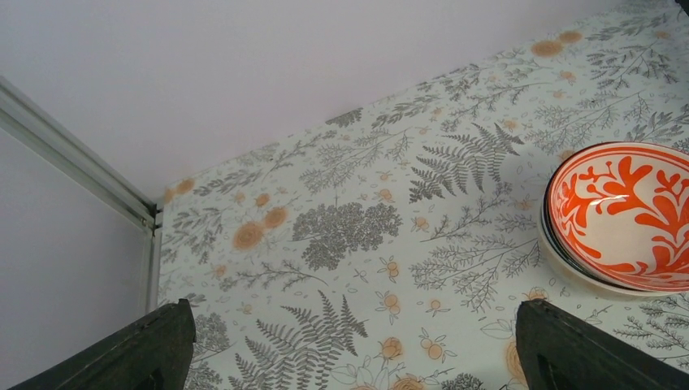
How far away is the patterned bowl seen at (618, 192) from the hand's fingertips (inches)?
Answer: about 11.8 inches
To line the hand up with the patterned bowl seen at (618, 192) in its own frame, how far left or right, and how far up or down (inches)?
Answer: 8.8 inches right, 2.0 inches down
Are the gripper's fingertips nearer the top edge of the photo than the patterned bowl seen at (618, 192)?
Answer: no
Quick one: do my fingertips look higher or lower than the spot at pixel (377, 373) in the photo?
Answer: higher
